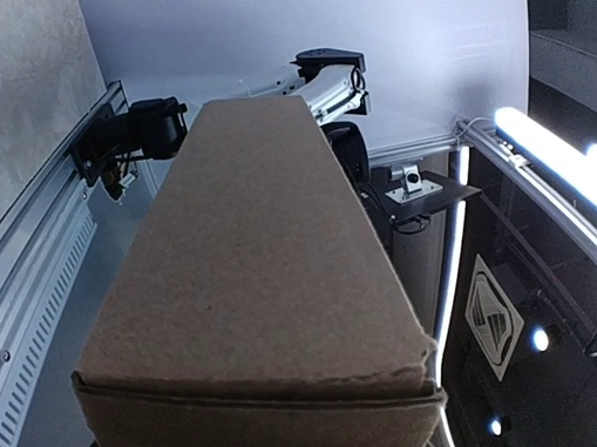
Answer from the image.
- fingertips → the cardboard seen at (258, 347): 4.7cm
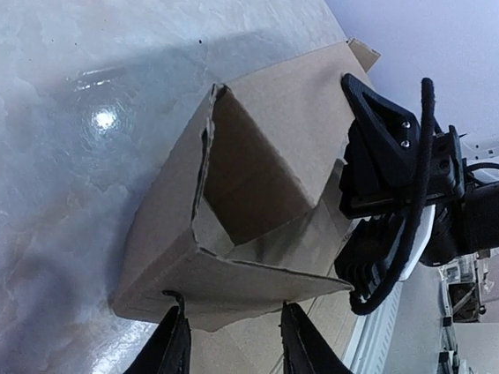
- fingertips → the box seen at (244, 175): 5.0cm
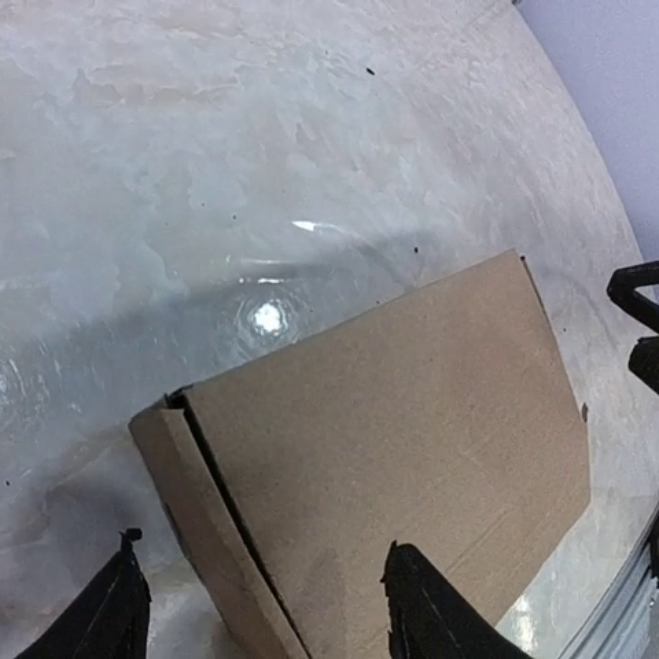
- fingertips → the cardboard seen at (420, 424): 7.5cm
